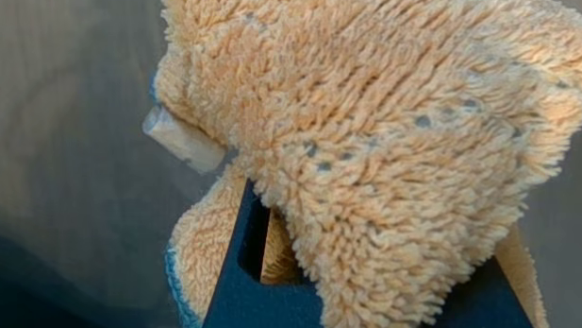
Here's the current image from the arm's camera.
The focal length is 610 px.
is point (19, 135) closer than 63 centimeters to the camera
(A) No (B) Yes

(B) Yes

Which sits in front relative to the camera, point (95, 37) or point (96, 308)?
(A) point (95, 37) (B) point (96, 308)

(A) point (95, 37)

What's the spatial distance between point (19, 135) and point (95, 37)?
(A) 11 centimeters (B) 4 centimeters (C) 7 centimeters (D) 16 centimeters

(A) 11 centimeters

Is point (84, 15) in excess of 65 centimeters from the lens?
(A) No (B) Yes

(A) No

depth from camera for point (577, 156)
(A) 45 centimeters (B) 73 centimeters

(A) 45 centimeters

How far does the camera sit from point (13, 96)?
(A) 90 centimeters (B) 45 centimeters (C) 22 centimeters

(B) 45 centimeters

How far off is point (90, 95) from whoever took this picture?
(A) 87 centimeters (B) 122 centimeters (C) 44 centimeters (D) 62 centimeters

(C) 44 centimeters

